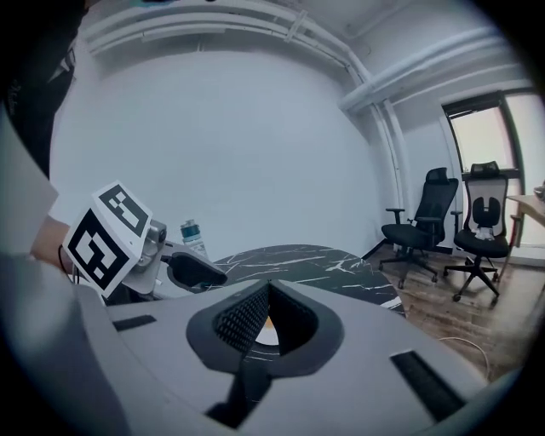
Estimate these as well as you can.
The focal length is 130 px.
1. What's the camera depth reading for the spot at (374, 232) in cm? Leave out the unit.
155.1
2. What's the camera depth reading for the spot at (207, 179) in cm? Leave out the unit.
75.9
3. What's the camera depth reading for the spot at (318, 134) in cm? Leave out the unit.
111.0
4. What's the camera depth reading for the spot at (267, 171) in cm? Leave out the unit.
91.8
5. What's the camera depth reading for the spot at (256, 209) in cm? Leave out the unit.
89.4
